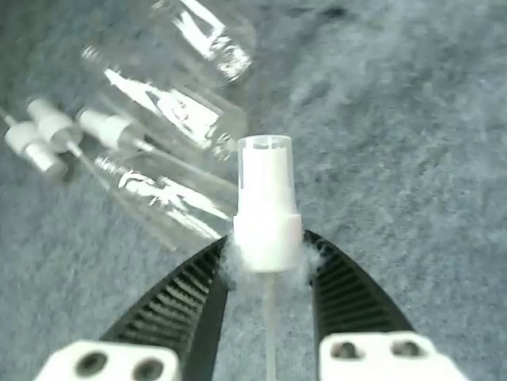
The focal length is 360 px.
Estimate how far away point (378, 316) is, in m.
0.088
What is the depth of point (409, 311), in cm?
18.4
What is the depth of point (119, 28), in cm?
24.1
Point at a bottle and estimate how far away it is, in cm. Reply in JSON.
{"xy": [184, 117], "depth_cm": 22.4}
